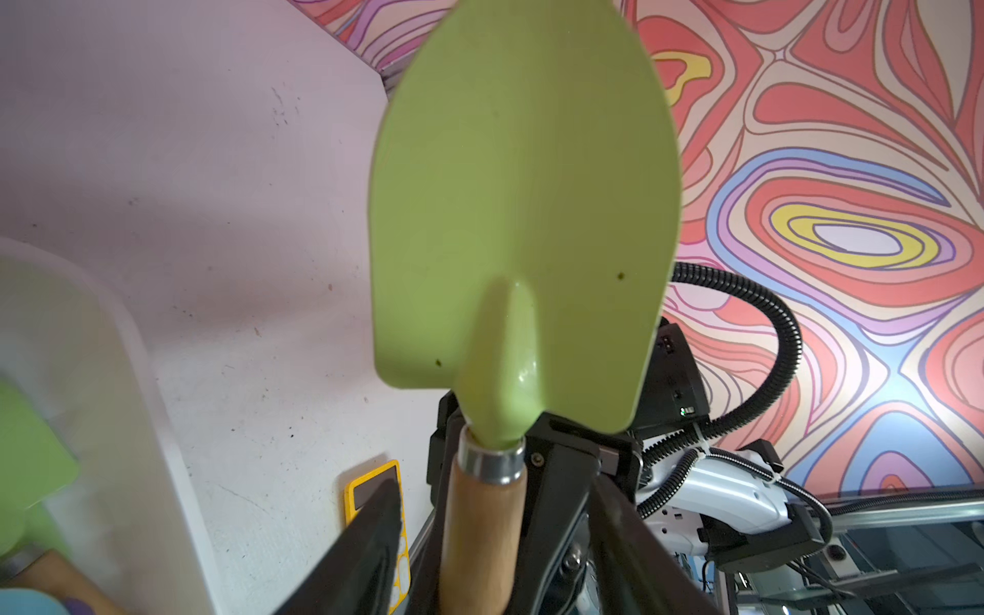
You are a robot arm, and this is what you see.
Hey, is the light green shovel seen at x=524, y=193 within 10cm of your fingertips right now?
yes
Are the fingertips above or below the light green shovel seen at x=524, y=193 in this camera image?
below
